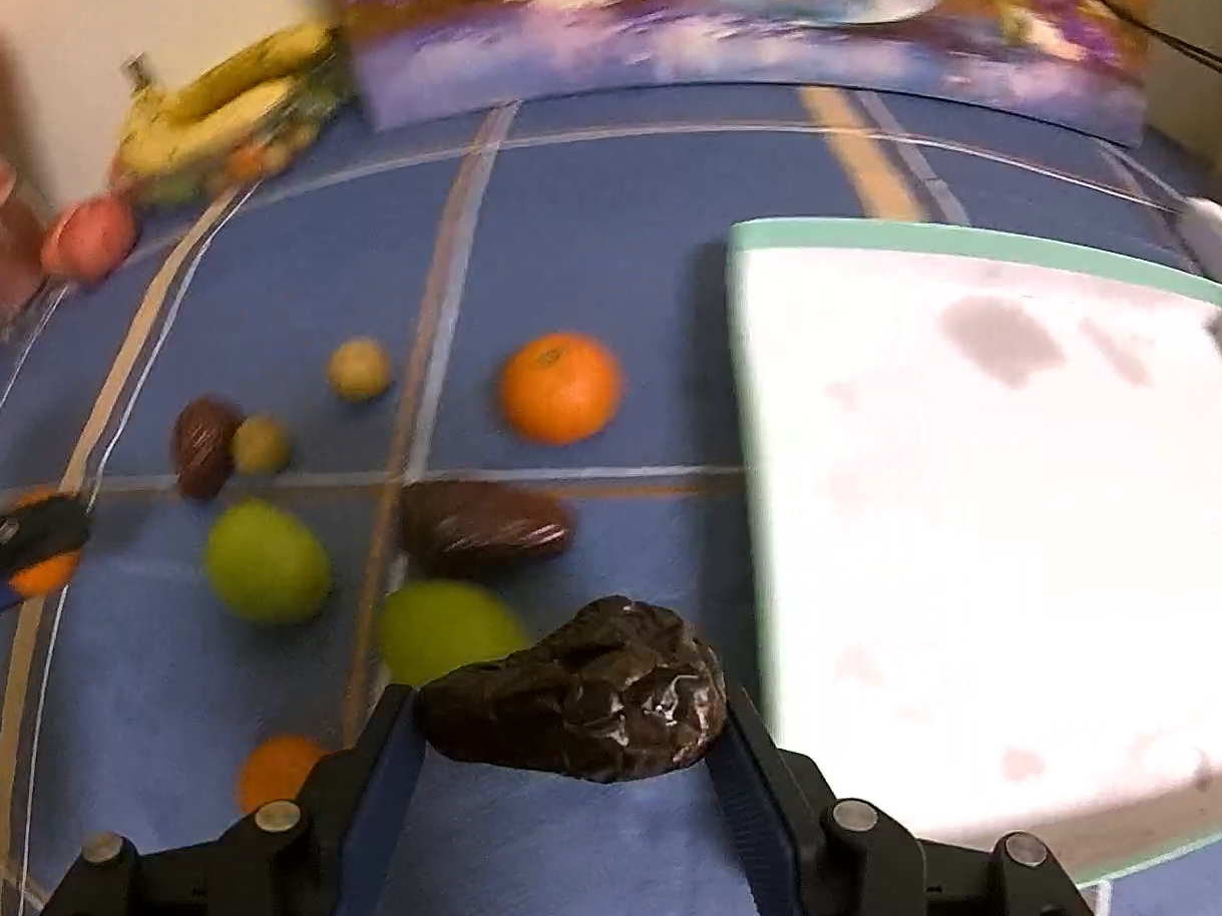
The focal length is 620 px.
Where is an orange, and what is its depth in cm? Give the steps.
Position in the image: (558, 383)
Edge pixels: (504, 369), (617, 407)
Size in pixels = √((617 − 504)² + (407 − 369)²) = 119 px
Actual size ≈ 3.9 cm
Distance from the camera = focal length × actual size / size in pixels = 620 × 3.9 / 119 = 20.3 cm
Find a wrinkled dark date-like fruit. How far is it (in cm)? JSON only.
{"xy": [620, 695], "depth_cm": 9.1}
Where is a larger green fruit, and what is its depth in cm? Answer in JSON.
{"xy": [269, 568], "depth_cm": 17.9}
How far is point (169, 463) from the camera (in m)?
0.25
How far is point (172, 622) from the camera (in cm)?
21.4
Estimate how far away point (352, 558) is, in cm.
20.9
